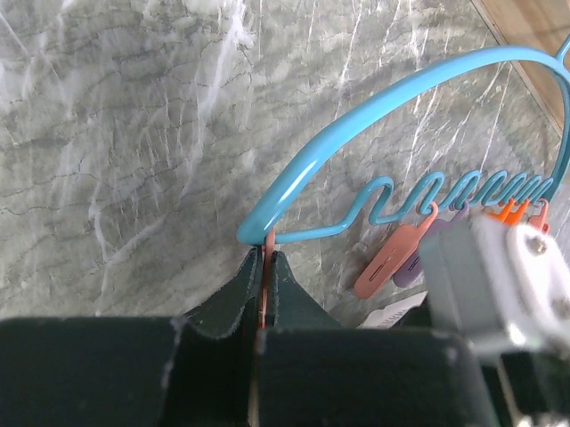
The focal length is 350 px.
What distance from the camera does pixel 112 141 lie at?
0.433ft

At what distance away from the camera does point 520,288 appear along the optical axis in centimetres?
9.4

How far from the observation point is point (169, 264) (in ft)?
0.526

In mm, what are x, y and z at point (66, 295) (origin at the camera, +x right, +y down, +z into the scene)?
(-87, 32, 138)

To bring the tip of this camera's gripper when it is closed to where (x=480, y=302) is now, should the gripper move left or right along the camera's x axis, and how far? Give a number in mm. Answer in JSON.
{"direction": "right", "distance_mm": 61}

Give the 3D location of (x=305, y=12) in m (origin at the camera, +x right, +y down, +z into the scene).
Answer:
(0.010, -0.096, 0.163)

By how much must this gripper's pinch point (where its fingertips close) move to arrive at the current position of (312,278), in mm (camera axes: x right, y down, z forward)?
(24, 22, 69)

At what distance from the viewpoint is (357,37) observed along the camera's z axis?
0.185 m

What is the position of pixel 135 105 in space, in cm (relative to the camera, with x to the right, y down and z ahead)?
(-5.7, -4.2, 13.3)

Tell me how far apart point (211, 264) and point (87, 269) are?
2.16 inches

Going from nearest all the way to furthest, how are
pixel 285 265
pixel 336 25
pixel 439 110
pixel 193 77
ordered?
pixel 285 265
pixel 193 77
pixel 336 25
pixel 439 110

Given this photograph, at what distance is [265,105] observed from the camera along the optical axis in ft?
0.542

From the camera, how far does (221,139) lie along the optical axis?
0.515 feet

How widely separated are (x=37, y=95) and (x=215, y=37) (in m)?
0.069

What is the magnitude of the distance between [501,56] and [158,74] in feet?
0.581

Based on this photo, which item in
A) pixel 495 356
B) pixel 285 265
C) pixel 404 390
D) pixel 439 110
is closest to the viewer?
pixel 404 390

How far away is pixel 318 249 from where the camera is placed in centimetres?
21.4

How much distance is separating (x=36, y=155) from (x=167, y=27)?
0.219 feet

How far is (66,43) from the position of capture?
0.116 meters

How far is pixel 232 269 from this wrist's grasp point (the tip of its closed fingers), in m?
0.039

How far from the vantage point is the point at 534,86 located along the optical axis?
1.010 feet

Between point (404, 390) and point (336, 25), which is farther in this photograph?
point (336, 25)

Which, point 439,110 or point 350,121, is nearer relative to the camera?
point 350,121

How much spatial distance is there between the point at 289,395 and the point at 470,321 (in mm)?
87

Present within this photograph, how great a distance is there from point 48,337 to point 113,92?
11.8 centimetres

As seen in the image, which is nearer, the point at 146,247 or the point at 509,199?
the point at 146,247

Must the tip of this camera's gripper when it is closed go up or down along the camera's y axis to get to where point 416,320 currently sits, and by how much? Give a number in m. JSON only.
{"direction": "down", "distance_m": 0.028}
